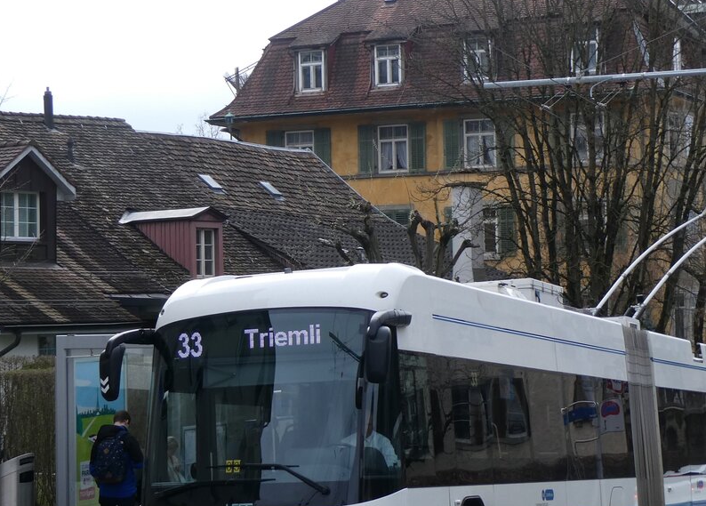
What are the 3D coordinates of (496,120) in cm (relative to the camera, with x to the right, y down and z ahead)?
(307, -284, 3026)

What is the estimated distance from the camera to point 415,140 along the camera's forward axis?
52.1 meters

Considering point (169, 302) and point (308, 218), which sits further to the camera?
point (308, 218)

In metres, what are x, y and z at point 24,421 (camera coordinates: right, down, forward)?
(-3.87, 1.98, 16.56)

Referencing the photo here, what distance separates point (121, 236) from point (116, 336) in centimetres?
2340

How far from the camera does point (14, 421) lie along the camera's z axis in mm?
16560

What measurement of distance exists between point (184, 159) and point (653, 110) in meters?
16.6

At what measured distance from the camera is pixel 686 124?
31.3m

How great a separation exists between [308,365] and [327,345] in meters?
0.23

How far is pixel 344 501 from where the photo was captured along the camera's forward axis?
11.4 m

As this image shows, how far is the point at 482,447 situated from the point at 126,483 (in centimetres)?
383

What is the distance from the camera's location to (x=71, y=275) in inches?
1271

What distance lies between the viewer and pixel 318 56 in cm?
5477

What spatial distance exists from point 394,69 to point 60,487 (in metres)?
39.4

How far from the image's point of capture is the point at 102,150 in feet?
130

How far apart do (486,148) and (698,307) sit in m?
7.51

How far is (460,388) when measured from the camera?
13.2 meters

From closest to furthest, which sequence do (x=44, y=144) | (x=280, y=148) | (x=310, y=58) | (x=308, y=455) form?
(x=308, y=455) < (x=44, y=144) < (x=280, y=148) < (x=310, y=58)

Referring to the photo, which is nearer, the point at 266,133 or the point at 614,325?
the point at 614,325

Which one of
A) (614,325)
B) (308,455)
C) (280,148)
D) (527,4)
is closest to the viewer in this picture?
(308,455)

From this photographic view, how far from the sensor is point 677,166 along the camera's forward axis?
103ft

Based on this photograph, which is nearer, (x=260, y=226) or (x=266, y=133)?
(x=260, y=226)

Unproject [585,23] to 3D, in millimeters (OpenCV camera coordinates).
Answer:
(4774, -4710, 29061)
